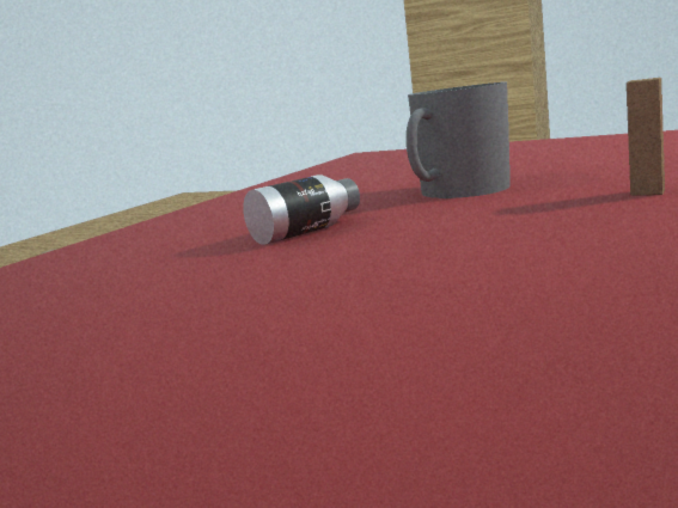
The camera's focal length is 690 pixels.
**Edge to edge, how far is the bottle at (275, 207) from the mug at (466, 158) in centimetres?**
roughly 6.7 centimeters

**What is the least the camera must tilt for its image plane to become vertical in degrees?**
roughly 14°

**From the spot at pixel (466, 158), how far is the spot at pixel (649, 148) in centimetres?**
roughly 16.0 centimeters

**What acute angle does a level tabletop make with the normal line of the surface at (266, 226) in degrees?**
roughly 0°

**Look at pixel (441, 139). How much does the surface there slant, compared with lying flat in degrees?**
roughly 88°

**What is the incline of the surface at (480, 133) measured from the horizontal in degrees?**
roughly 88°

